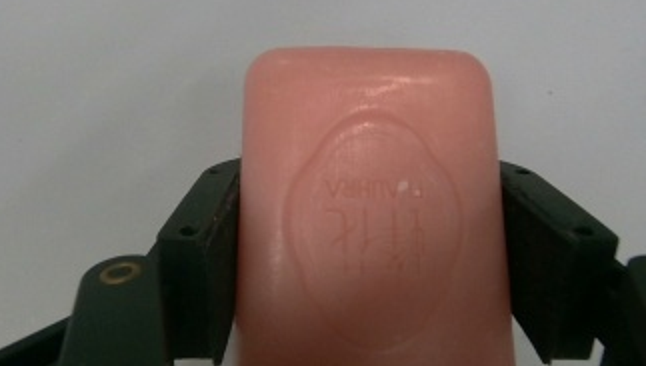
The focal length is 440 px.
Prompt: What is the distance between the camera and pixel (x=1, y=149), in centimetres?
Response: 12

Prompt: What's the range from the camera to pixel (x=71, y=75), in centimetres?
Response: 13

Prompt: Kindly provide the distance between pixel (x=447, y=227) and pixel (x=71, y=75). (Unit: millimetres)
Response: 116

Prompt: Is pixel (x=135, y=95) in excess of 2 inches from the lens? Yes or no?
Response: Yes.

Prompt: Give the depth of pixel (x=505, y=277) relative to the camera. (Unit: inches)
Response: 3

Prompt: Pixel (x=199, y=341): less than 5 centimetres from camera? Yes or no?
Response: No.

